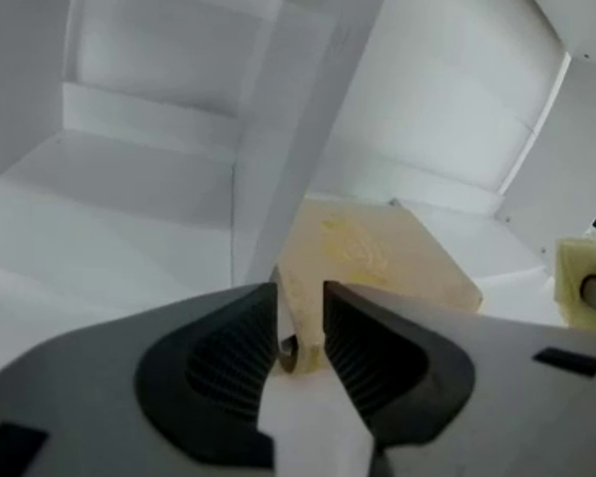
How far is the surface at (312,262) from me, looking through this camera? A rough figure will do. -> Close to 20 centimetres.
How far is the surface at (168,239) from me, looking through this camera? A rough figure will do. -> Close to 20 centimetres.
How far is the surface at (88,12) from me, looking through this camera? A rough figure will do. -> Close to 16 centimetres.
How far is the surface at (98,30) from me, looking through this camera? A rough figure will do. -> Close to 18 centimetres.
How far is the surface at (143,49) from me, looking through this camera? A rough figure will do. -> Close to 22 centimetres.
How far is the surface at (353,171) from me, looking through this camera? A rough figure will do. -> Close to 39 centimetres.
